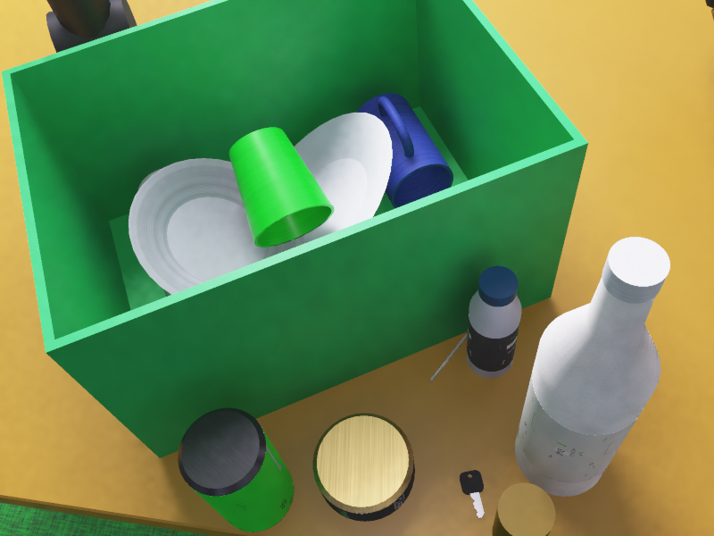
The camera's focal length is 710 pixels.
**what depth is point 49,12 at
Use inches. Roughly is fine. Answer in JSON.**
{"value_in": 31}

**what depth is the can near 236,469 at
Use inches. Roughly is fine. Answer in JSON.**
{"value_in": 20}

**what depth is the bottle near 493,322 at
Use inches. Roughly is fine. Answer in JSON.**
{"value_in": 22}

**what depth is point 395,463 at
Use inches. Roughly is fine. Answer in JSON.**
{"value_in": 23}

